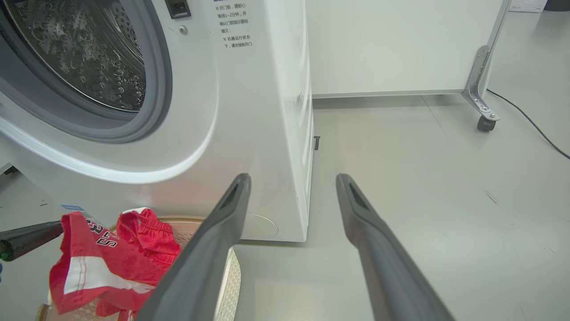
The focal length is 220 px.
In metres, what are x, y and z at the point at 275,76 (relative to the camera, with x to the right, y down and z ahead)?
(-0.009, -0.100, 0.216)

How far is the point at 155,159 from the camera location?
1.102ft

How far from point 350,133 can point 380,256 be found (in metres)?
0.706

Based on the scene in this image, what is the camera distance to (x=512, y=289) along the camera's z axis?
0.342 metres

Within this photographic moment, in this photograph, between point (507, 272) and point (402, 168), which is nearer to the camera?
point (507, 272)

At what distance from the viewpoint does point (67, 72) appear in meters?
0.373

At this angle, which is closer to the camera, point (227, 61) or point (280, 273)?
point (227, 61)

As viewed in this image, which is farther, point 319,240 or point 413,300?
point 319,240

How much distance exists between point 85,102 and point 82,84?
0.061 metres

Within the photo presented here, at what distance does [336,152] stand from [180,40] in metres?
0.530

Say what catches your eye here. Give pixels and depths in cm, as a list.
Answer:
- washing machine (250, 112): 24.5 cm
- drum (89, 58): 44.5 cm

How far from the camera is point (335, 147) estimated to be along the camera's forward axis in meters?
0.688

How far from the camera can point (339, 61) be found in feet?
2.334

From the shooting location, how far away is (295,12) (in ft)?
1.120

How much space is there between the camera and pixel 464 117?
0.712m

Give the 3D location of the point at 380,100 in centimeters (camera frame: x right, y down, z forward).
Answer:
(38.5, -30.6, 86.4)

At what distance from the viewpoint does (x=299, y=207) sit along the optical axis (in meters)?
0.363

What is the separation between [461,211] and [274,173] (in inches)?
17.30
